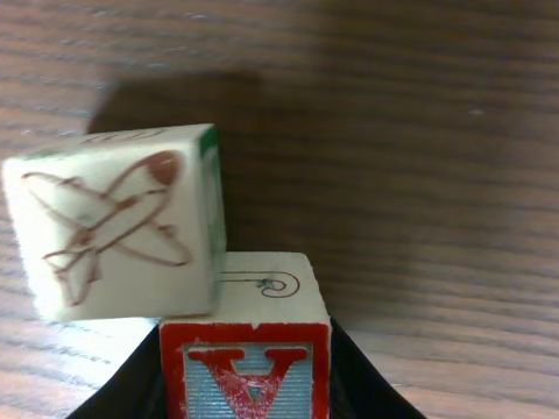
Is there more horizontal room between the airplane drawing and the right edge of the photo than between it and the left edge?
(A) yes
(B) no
A
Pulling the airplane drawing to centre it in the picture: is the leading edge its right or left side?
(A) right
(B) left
A
